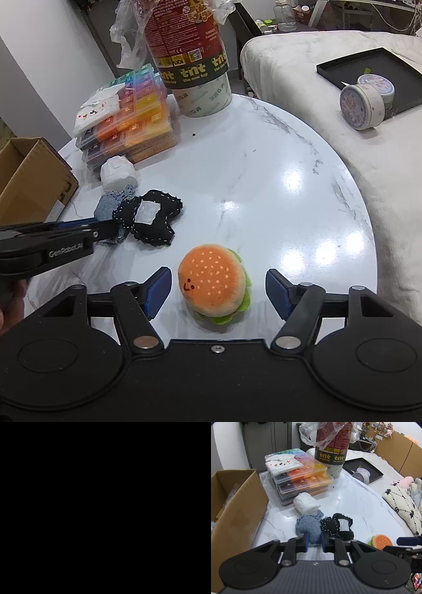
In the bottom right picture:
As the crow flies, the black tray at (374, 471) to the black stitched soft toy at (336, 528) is 1061 mm.
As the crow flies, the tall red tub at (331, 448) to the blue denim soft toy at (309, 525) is 200 mm.
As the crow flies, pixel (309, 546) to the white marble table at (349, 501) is 156 mm.
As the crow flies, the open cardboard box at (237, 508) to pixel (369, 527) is 257 mm.
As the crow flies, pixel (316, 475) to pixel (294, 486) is 60 mm.
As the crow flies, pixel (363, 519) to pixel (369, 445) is 2077 mm.
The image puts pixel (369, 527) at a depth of 203 mm.
